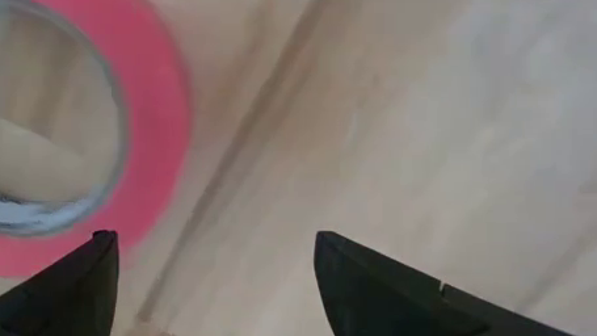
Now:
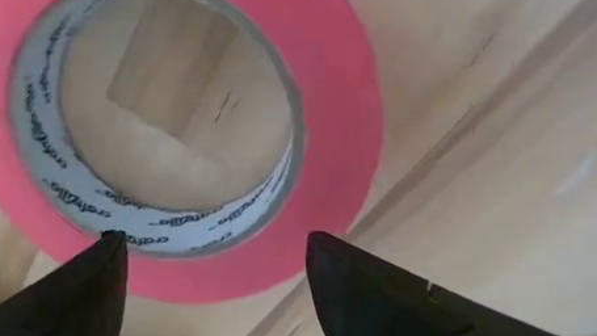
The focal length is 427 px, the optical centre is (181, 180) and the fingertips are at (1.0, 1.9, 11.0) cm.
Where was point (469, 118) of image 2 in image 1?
[262, 95]
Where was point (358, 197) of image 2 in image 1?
[173, 174]
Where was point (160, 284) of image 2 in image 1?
[33, 260]
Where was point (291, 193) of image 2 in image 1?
[123, 175]
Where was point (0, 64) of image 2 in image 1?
out of view
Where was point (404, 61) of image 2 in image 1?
[206, 52]
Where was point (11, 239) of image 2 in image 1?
out of view
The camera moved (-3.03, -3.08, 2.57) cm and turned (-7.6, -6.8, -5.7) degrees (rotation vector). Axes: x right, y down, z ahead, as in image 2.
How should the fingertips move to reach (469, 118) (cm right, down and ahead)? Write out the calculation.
Same point in image 1: (262, 95)
Lens distortion: small
Without the rotation = (262, 95) rotated by (7.6, 6.8, 5.7) degrees = (332, 42)
Parallax in x = 332 − 469 = -137 px
Pixels from centre = 332 − 181 = 151 px
Depth = (focal length × move right − pixels from centre × move ahead) ÷ parallax = (427 × (-3.03) − 151 × 2.57) ÷ (-137) = (-1293.81 − 388.07) ÷ (-137) = -1681.88 ÷ (-137) = 12.3 cm
Right of the camera = (x − centre x) × depth ÷ focal length = (469 − 181) × 12.3 ÷ 427 = 8.3 cm
Down from the camera = (y − centre y) × depth ÷ focal length = (118 − 180) × 12.3 ÷ 427 = -1.8 cm
From the fingertips = (right, down, depth) − fingertips = (8.3, -1.8, 12.3) − (1.0, 1.9, 11.0) = (7.3, -3.7, 1.3) cm
Would the fingertips close on that exact spot? no
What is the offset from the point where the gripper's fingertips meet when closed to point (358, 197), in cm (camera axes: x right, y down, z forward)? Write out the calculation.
Same point in image 1: (173, 174)
Lens distortion: small
Without the rotation = (173, 174) rotated by (7.6, 6.8, 5.7) degrees = (228, 119)
Parallax in x = 228 − 358 = -130 px
Pixels from centre = 228 − 181 = 47 px
Depth = (focal length × move right − pixels from centre × move ahead) ÷ parallax = (427 × (-3.03) − 47 × 2.57) ÷ (-130) = (-1293.81 − 120.79) ÷ (-130) = -1414.6 ÷ (-130) = 10.9 cm
Right of the camera = (x − centre x) × depth ÷ focal length = (358 − 181) × 10.9 ÷ 427 = 4.5 cm
Down from the camera = (y − centre y) × depth ÷ focal length = (197 − 180) × 10.9 ÷ 427 = 0.4 cm
From the fingertips = (right, down, depth) − fingertips = (4.5, 0.4, 10.9) − (1.0, 1.9, 11.0) = (3.5, -1.5, -0.1) cm
Would the fingertips close on that exact spot? maybe
